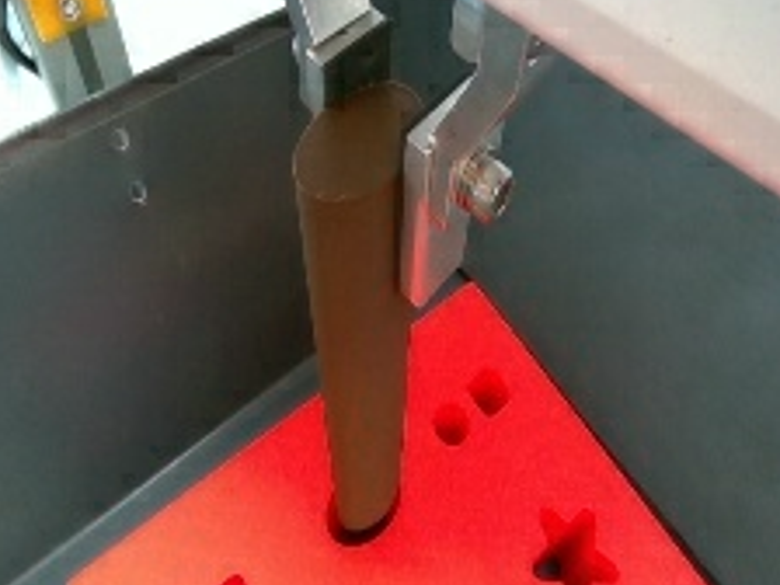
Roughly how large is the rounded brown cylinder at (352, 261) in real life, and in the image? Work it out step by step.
Physical span ≈ 14.6 cm
Edge pixels: (340, 520), (360, 92)
Apparent span = √((360 − 340)² + (520 − 92)²) = 428 px
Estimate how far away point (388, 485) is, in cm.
22.0
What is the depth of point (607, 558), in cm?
23.9
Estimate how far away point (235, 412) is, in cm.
32.0
